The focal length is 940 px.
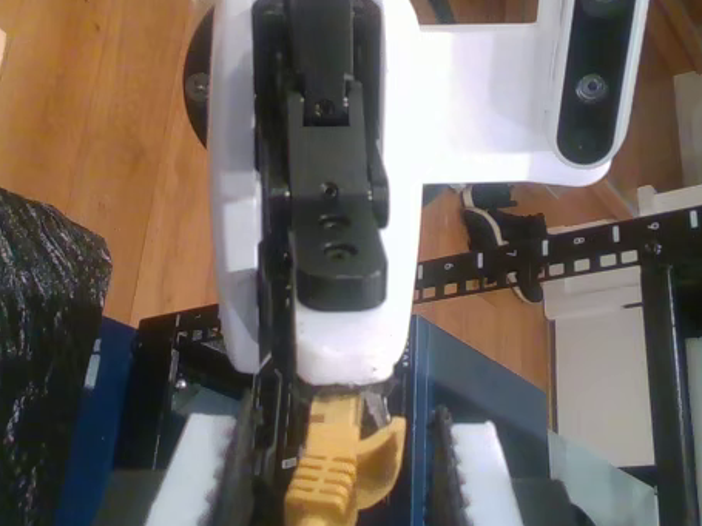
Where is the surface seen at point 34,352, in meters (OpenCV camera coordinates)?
(-0.209, 0.059, 0.624)

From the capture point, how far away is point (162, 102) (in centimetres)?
205.6

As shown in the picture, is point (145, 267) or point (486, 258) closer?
point (486, 258)

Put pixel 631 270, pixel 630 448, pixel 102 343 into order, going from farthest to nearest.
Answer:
pixel 630 448 → pixel 102 343 → pixel 631 270

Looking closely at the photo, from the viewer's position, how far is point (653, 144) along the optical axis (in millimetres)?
4055

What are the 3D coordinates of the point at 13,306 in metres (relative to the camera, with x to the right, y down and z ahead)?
(-0.219, 0.028, 0.613)

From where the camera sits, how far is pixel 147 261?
1939 mm

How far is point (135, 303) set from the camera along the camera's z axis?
1.89 m

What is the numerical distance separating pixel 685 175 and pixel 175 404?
12.045ft

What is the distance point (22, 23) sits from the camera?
176.5cm

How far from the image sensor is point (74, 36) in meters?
1.87

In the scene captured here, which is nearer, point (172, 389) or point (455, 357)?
point (455, 357)

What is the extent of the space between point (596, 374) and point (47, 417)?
2945 millimetres

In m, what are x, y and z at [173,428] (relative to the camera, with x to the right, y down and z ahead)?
(-0.140, 0.130, 0.748)

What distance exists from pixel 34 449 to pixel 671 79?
4.14m

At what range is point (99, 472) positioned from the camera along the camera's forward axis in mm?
710

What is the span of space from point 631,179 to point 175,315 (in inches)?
129.35

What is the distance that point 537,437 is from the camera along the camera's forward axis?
0.73 m

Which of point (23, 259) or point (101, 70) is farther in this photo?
point (101, 70)

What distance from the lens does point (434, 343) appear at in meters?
0.63

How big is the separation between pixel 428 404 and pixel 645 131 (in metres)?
3.67

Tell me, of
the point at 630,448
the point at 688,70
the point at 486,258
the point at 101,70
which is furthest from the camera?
the point at 688,70

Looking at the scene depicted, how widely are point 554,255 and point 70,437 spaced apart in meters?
0.35
